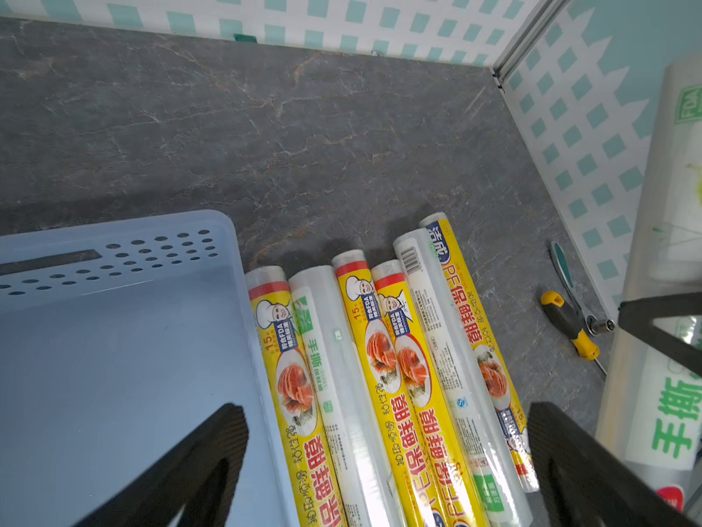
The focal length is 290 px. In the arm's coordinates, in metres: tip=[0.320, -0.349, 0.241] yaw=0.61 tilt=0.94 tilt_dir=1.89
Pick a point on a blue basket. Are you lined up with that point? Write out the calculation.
Blue basket: pixel (108, 341)
Spot straight below the gripper: (305, 405)
Error right in the image ≈ -0.163 m
Error up in the image ≈ 0.047 m
Image right, in the arm's axes = (cos(yaw), sin(yaw)) = (cos(0.61), sin(0.61)) = (0.820, 0.573)
Image up, in the arm's axes = (-sin(yaw), cos(yaw)) = (-0.573, 0.820)
Move = error right * image right + error up * image up = -0.163 * (0.820, 0.573) + 0.047 * (-0.573, 0.820) = (-0.161, -0.055) m
Goal = tip + move = (0.320, -0.349) + (-0.161, -0.055) = (0.159, -0.404) m
Length of the move = sqrt((-0.161)^2 + (-0.055)^2) = 0.170 m
Lined up (within 0.02 m)? 0.170 >= 0.02, so no
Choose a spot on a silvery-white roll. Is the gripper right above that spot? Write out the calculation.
Silvery-white roll: pixel (353, 434)
Spot straight below the gripper: (305, 405)
Error right in the image ≈ 0.044 m
Error up in the image ≈ -0.022 m
Image right, in the arm's axes = (cos(yaw), sin(yaw)) = (cos(0.61), sin(0.61)) = (0.820, 0.573)
Image up, in the arm's axes = (-sin(yaw), cos(yaw)) = (-0.573, 0.820)
Move = error right * image right + error up * image up = 0.044 * (0.820, 0.573) + (-0.022) * (-0.573, 0.820) = (0.049, 0.007) m
Goal = tip + move = (0.320, -0.349) + (0.049, 0.007) = (0.369, -0.342) m
Length of the move = sqrt(0.049^2 + 0.007^2) = 0.049 m
Lined up (within 0.02 m)? 0.049 >= 0.02, so no
